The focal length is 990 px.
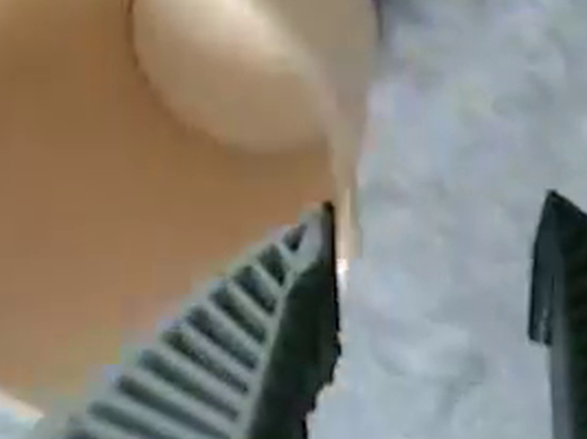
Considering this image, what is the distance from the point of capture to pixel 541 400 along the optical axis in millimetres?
227

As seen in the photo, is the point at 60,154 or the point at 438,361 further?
the point at 438,361

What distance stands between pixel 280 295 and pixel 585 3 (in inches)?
4.30

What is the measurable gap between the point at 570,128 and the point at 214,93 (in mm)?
77

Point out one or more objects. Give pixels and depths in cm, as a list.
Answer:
- tan paper cup (67, 143): 18.8 cm

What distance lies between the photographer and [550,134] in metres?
0.203

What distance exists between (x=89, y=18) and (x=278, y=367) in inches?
4.39

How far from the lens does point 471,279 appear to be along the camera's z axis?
0.722 feet

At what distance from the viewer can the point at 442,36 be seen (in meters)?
0.202

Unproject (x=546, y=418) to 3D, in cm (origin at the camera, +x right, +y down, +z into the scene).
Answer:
(5.8, 4.6, 22.9)

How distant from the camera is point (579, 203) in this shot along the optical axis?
0.207 m

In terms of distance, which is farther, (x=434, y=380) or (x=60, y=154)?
(x=434, y=380)

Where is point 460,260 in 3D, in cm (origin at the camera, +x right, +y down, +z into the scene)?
(3.7, 0.9, 21.9)

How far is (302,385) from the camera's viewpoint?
11.0 cm

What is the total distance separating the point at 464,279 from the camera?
0.723 ft

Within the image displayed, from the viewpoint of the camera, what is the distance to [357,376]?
0.236m

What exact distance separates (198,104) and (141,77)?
13 mm
